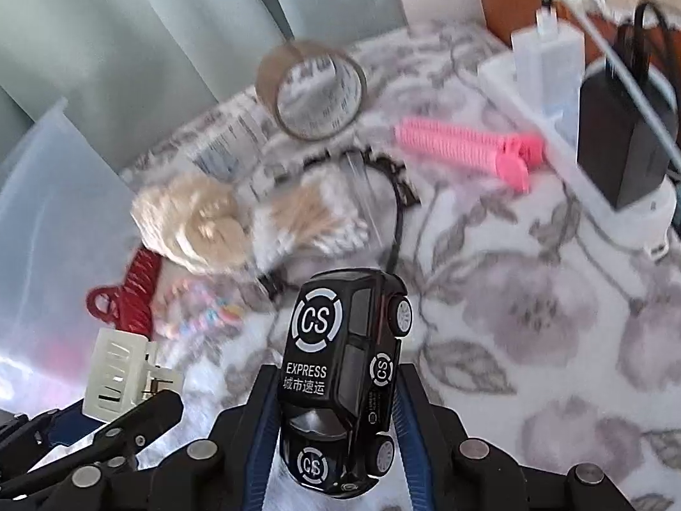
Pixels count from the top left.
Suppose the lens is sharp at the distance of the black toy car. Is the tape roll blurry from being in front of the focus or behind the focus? Behind the focus.
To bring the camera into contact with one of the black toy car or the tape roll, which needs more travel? The tape roll.
